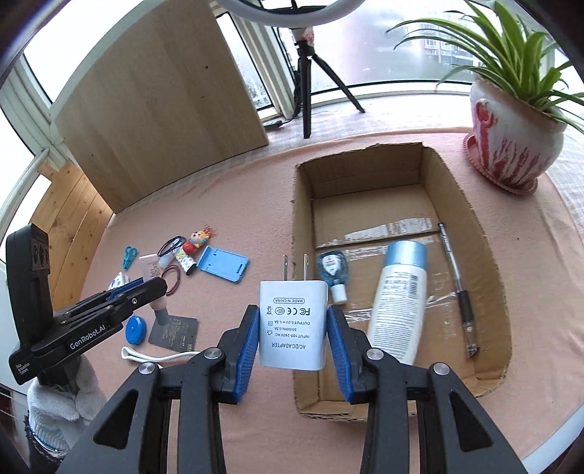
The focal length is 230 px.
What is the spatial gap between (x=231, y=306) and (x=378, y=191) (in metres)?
0.24

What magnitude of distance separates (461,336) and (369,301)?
10.4 cm

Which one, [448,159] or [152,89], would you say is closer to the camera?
[448,159]

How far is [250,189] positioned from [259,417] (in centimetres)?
32.8

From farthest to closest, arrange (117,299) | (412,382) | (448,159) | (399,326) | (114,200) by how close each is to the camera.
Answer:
(114,200), (448,159), (399,326), (117,299), (412,382)

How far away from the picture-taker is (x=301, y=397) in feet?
0.47

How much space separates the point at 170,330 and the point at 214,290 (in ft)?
0.31

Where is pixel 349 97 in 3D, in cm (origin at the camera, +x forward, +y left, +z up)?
(37.0, -11.5, 31.7)

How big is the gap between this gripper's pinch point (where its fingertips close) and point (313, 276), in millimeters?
106

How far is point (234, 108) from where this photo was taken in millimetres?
358

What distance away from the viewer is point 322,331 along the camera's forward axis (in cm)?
10.5

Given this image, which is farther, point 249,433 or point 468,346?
point 249,433

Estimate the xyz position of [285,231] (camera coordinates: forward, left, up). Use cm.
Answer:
(29.4, 1.0, 2.9)

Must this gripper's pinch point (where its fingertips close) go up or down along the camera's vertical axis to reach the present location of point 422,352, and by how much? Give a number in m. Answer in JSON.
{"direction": "down", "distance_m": 0.055}

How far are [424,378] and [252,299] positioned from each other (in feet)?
0.72

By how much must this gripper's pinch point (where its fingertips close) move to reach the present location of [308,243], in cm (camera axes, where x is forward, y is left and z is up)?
(11.1, -1.6, 4.7)

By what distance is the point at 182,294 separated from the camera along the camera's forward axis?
0.980 ft

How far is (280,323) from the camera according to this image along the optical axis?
0.11 m

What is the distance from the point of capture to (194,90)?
1.057 ft

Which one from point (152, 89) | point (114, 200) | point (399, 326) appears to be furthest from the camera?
point (114, 200)

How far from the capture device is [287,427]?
17.5cm

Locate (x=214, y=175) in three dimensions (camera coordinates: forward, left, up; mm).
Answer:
(425, 161, 159)

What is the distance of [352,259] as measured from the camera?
24.0 centimetres

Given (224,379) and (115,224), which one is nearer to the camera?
(224,379)

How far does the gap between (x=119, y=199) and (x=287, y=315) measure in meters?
0.69

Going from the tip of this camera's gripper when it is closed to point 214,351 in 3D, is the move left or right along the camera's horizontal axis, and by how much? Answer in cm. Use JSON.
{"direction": "left", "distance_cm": 3.1}

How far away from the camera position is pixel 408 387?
0.204 feet
